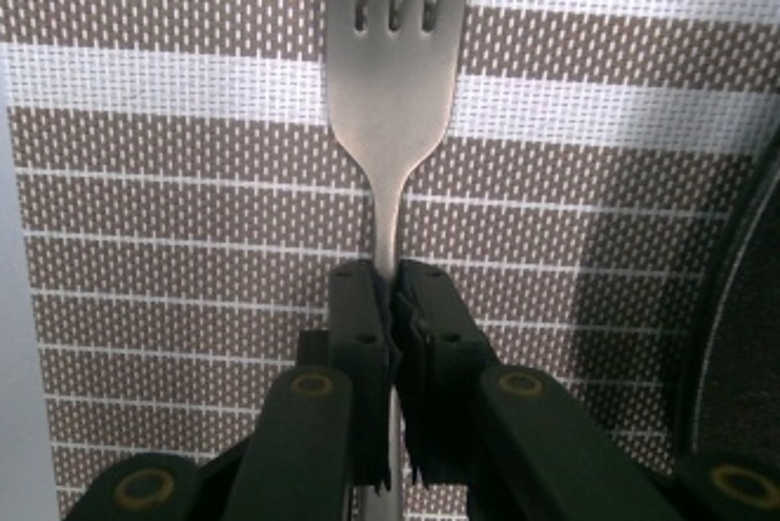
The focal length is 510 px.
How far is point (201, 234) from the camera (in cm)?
10.6
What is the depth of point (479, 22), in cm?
9.2
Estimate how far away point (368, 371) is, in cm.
7.1
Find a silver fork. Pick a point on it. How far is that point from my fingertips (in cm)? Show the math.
Where the fingertips would meet: pixel (379, 300), depth: about 11.2 cm
Silver fork: pixel (392, 53), depth: about 9.3 cm
Ahead = object depth - fingertip depth = 9.3 - 11.2 = -1.9 cm
Right of the fingertips: about 0.1 cm
Down from the fingertips: about -4.6 cm
Distance = sqrt(ahead^2 + right^2 + down^2) = sqrt((-1.9)^2 + 0.1^2 + (-4.6)^2) = 5.0 cm
